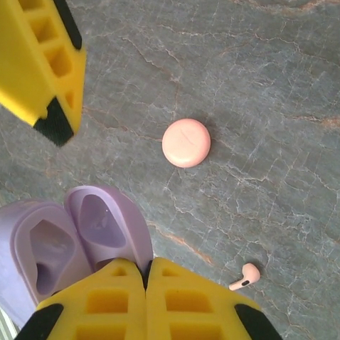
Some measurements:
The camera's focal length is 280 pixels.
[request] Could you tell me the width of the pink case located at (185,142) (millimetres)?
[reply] 48 millimeters.
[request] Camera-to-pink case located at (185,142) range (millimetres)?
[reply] 273 millimeters.
